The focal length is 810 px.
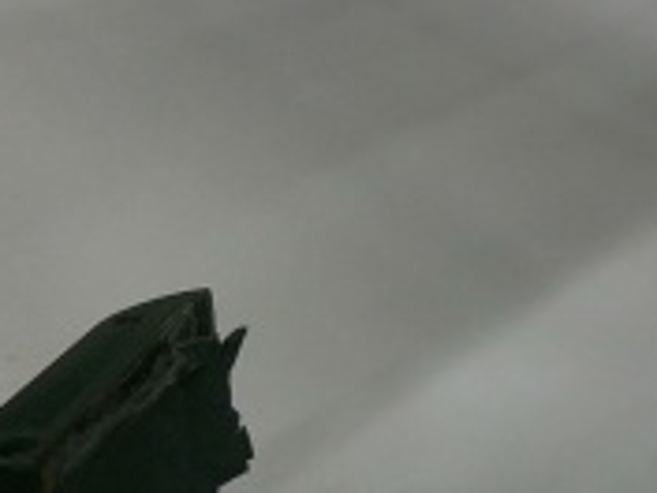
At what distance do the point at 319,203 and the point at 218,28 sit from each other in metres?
0.10

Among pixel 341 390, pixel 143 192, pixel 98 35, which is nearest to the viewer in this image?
pixel 341 390

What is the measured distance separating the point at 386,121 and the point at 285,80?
4.0cm

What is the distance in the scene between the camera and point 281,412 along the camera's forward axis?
0.18m

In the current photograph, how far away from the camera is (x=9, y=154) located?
254mm

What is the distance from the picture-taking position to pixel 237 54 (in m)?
0.28

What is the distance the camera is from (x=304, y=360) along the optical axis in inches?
7.48

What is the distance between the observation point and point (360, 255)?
0.21 metres

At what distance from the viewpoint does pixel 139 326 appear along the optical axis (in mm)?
93

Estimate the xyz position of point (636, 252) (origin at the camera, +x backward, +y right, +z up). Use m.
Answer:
(-0.205, 0.081, -0.001)

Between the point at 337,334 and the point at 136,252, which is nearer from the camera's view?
the point at 337,334

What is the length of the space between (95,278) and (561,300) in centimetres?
11.7

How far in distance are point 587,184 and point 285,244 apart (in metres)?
0.09

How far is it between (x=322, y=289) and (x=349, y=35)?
0.12 m

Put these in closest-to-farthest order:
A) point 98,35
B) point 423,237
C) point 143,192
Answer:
point 423,237 → point 143,192 → point 98,35

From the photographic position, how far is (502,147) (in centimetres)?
24.0

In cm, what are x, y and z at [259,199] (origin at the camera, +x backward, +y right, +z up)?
(-23.2, -1.8, 1.3)

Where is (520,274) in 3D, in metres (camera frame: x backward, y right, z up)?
(-0.204, 0.050, -0.007)

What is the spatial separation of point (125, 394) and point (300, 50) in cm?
21.9

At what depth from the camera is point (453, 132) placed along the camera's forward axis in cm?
24.7

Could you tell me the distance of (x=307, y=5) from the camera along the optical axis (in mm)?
306

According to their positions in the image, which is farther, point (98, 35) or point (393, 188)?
point (98, 35)

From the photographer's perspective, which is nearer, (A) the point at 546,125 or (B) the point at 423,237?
(B) the point at 423,237
